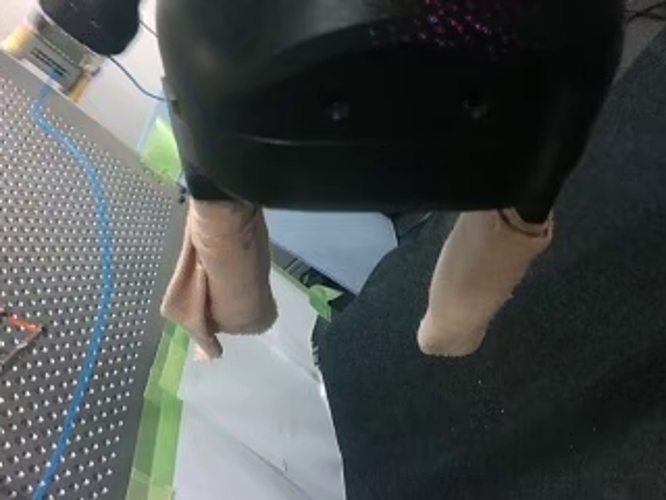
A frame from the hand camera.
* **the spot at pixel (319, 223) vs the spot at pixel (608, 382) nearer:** the spot at pixel (608, 382)
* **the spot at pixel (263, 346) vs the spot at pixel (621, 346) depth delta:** 0.177 m
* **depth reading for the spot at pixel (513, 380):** 0.861 m
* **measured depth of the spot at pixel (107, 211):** 0.871 m
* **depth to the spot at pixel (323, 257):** 1.237 m
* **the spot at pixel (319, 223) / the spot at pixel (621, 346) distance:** 0.674 m
